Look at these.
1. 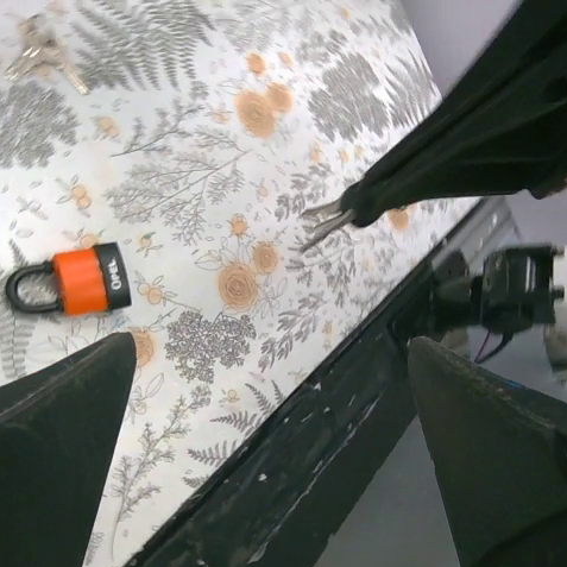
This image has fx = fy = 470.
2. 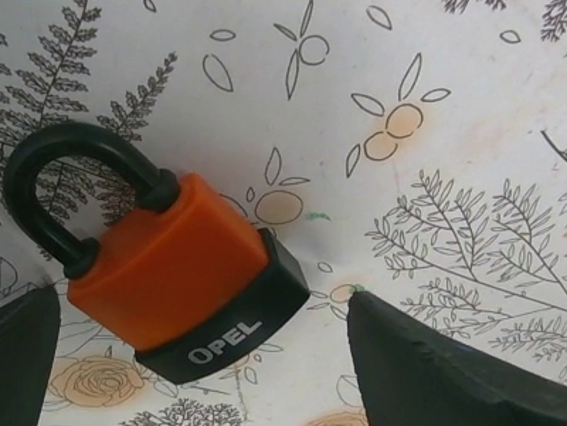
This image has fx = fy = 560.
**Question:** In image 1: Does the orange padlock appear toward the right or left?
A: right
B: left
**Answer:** B

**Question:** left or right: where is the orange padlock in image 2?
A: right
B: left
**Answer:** B

